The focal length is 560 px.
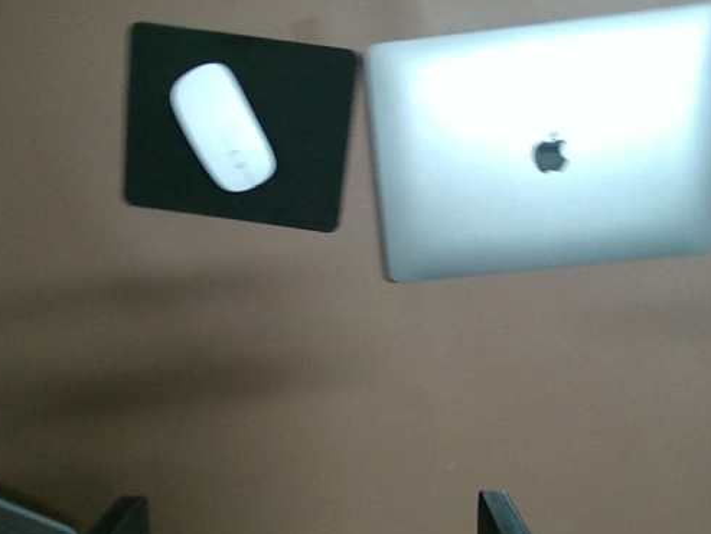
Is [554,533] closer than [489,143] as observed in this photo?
No

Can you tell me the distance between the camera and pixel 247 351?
55.2 cm

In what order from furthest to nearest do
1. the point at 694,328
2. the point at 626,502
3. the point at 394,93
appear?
the point at 626,502 > the point at 694,328 > the point at 394,93

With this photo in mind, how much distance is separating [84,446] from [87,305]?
0.157m

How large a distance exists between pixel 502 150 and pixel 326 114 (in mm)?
160

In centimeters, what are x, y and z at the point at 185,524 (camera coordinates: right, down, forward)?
(-18.6, 28.1, 59.2)

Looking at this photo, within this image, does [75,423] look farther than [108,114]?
Yes

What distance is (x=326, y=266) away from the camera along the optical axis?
1.750 ft

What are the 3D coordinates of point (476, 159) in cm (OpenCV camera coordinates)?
(10.8, -9.5, 50.4)

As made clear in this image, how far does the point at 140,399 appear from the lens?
56.5cm

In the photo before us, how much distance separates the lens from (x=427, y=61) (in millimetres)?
489

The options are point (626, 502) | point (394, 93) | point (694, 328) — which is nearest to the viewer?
point (394, 93)

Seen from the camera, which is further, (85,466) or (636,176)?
(85,466)

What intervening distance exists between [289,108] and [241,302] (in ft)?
0.612

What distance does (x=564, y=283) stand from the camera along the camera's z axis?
53.0 cm

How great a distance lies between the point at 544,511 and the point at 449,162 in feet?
1.235

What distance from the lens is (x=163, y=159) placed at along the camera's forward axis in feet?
1.698

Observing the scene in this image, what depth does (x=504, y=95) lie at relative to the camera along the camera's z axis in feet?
1.618

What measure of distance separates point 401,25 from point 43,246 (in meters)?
0.393

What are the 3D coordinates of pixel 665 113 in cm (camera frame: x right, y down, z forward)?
(27.0, -13.4, 49.3)

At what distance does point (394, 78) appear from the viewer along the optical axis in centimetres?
49.2

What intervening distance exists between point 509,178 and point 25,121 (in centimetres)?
44.6

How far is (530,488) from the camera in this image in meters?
0.571
